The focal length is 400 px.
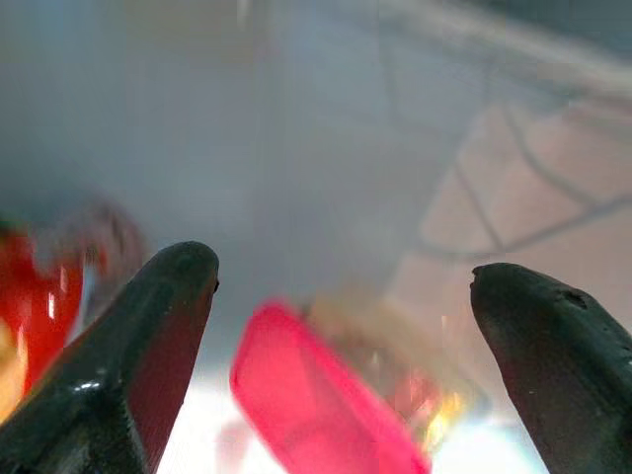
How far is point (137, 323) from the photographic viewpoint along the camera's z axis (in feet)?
0.208

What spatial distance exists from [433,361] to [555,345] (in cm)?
20.7

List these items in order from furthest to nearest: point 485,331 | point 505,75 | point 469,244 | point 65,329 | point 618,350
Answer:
point 469,244
point 505,75
point 65,329
point 485,331
point 618,350

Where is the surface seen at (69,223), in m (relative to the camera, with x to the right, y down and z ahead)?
(-0.134, -0.004, 0.217)

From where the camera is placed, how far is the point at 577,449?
65 mm

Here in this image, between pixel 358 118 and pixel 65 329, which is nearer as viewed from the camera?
pixel 65 329

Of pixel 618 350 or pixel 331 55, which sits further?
pixel 331 55

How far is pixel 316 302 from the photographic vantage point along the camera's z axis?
0.866ft

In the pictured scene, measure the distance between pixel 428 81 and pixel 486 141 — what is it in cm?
5.0

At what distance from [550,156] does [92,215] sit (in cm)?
25.6

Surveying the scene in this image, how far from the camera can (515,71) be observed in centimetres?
21.1

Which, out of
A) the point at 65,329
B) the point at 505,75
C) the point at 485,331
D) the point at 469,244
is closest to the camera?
the point at 485,331

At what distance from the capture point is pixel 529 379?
0.253 feet

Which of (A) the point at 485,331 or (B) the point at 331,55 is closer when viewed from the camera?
(A) the point at 485,331

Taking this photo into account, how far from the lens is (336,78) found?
0.208m

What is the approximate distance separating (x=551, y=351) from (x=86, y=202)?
0.234 metres

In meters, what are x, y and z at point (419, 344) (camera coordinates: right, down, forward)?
(0.070, 0.076, 0.270)

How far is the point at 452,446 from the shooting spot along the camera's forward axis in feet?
0.692

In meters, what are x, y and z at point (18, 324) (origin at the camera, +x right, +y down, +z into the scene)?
(-0.114, 0.036, 0.153)

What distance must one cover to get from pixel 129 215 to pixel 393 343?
183 millimetres

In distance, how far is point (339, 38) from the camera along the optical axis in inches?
7.89

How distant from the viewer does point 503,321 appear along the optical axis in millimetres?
87
